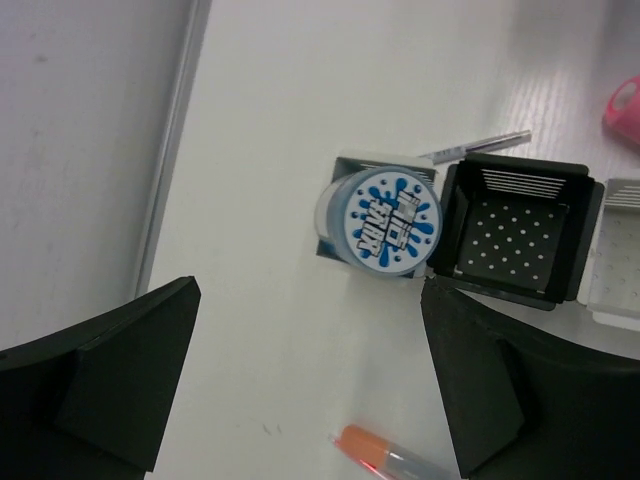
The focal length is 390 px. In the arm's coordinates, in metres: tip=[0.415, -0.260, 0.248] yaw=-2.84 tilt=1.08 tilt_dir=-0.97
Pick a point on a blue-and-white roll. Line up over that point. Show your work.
Blue-and-white roll: at (389, 219)
Going straight down, the gripper lands at: (439, 291)
Offset right in the image ≈ 0.004 m
Offset up in the image ≈ 0.041 m
Image right, in the arm's axes = (cos(yaw), sin(yaw)) = (cos(-2.84), sin(-2.84)) = (-0.955, -0.297)
Image up, in the arm's axes = (-sin(yaw), cos(yaw)) = (0.297, -0.955)
Move = offset right · image right + offset up · image up = 0.004 · (-0.955, -0.297) + 0.041 · (0.297, -0.955) = (0.008, -0.040) m
New position = tip + move = (0.415, -0.260) + (0.008, -0.040) = (0.423, -0.300) m
Length of the move = √(0.008² + (-0.040)²) = 0.041 m
Lined up to begin with (within 0.02 m)? 0.041 ≥ 0.02, so no
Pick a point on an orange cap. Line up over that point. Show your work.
Orange cap: at (382, 453)
Going straight down, the gripper lands at: (439, 291)
Offset right in the image ≈ -0.054 m
Offset up in the image ≈ -0.143 m
Image right, in the arm's axes = (cos(yaw), sin(yaw)) = (cos(-2.84), sin(-2.84)) = (-0.955, -0.297)
Image up, in the arm's axes = (-sin(yaw), cos(yaw)) = (0.297, -0.955)
Move = offset right · image right + offset up · image up = -0.054 · (-0.955, -0.297) + (-0.143) · (0.297, -0.955) = (0.009, 0.153) m
New position = tip + move = (0.415, -0.260) + (0.009, 0.153) = (0.424, -0.107) m
Length of the move = √(0.009² + 0.153²) = 0.153 m
Lined up to begin with (within 0.02 m)? 0.153 ≥ 0.02, so no
